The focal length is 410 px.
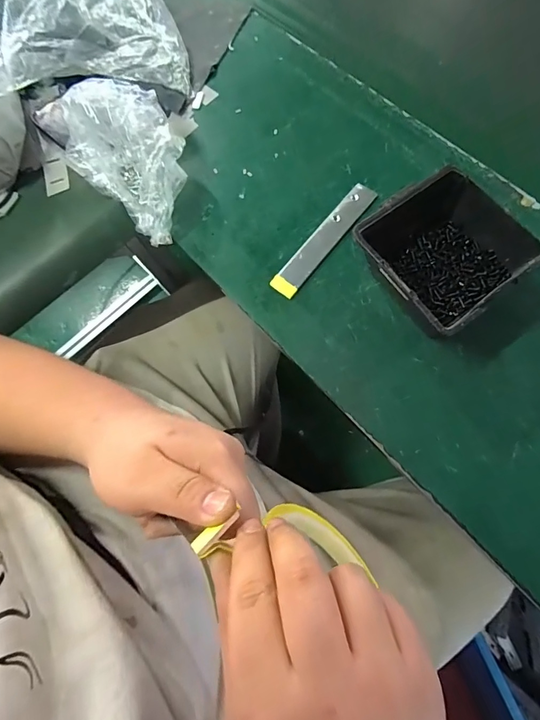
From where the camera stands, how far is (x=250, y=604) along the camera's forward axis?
174mm

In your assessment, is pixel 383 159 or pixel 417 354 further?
pixel 383 159

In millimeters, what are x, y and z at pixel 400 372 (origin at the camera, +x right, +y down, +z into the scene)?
(117, 8, 355)

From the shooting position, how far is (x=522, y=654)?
0.91m

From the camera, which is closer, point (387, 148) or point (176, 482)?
point (176, 482)

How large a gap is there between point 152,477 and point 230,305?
1.264ft

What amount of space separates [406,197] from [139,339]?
36.4 centimetres

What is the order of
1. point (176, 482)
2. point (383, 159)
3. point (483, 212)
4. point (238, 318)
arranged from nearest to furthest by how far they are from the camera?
point (176, 482) → point (483, 212) → point (383, 159) → point (238, 318)

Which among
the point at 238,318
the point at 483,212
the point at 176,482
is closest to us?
the point at 176,482

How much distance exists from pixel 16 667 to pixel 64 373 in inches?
6.48

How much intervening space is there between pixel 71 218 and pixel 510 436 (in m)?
0.47

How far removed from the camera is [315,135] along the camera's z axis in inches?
17.02

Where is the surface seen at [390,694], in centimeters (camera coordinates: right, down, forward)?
(4.5, 12.0, 15.8)

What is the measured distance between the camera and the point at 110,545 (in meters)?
0.30

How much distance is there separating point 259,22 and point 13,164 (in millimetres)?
352

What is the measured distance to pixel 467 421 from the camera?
1.102 feet

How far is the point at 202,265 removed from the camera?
1.350 ft

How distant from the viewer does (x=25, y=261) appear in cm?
43.9

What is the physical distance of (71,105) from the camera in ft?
1.30

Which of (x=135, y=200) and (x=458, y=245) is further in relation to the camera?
(x=135, y=200)

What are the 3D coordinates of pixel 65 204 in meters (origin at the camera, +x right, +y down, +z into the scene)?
(-0.218, -0.171, 0.440)

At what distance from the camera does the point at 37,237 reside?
439mm

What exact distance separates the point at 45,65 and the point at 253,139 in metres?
0.23
